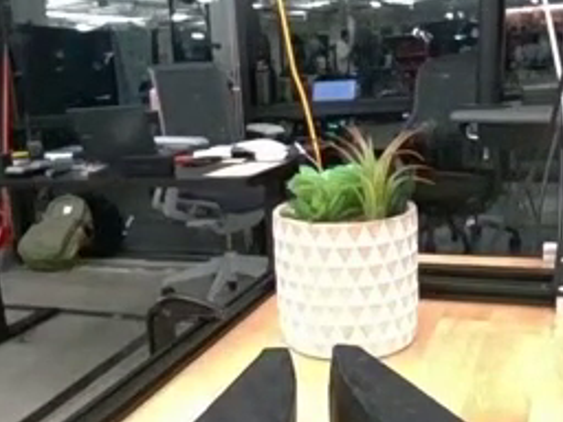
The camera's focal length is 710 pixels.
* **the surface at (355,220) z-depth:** 62.8 centimeters
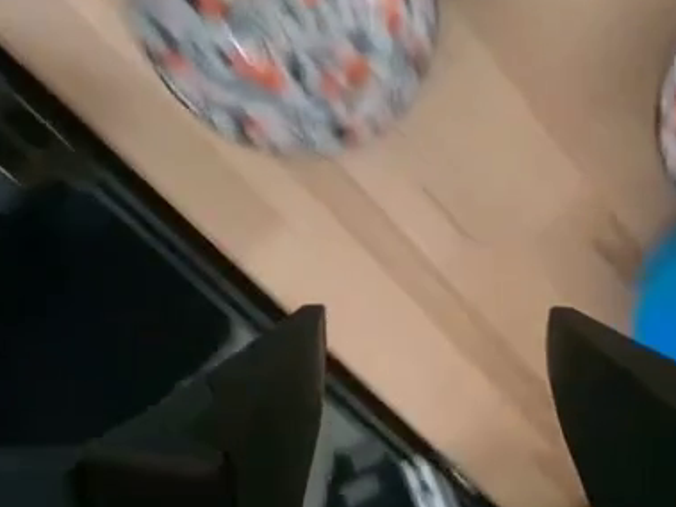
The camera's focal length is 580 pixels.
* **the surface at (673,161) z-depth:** 21.4 centimeters
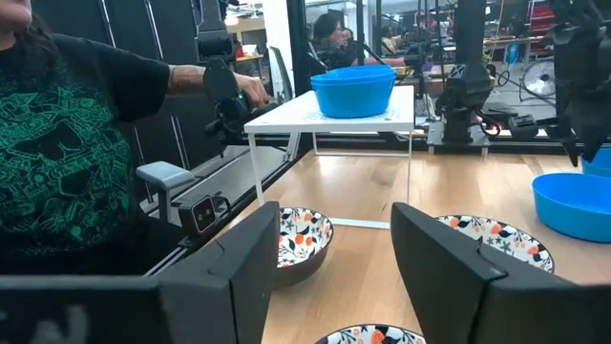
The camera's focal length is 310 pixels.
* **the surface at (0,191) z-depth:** 39.0 centimeters
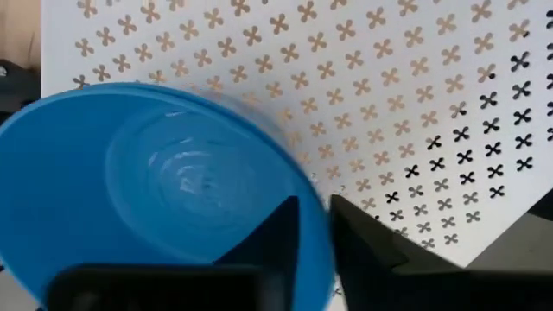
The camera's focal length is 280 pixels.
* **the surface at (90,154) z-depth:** 12.0 centimeters
